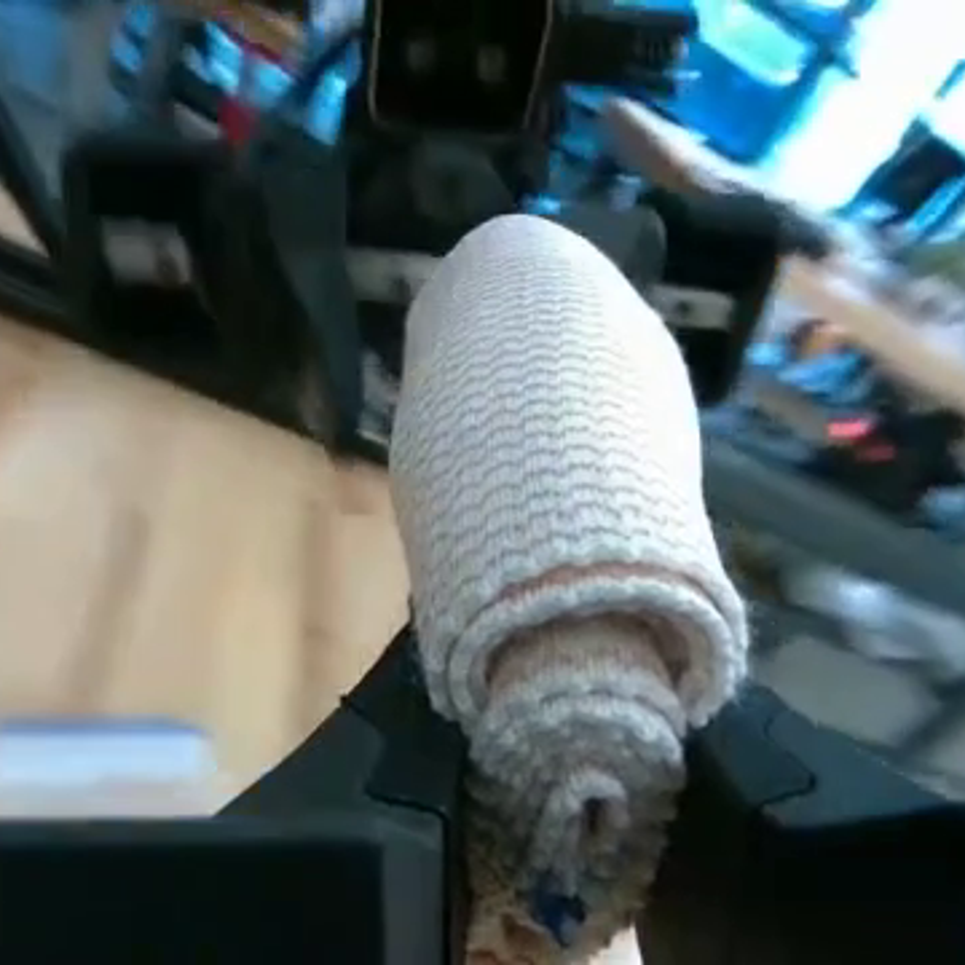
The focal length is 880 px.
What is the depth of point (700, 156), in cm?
137.7
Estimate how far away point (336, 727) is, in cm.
6.9
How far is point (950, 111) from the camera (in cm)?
453.5
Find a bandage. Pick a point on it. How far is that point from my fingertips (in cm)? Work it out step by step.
Where the fingertips would meet: pixel (554, 623), depth ≈ 10.9 cm
Bandage: pixel (553, 510), depth ≈ 8.3 cm
Forward = object depth − fingertip depth = 8.3 − 10.9 = -2.6 cm
Right of the fingertips ≈ -0.3 cm
Down from the fingertips ≈ -1.5 cm
Straight-line distance = √(forward² + right² + down²) = √((-2.6)² + (-0.3)² + (-1.5)²) = 3.0 cm
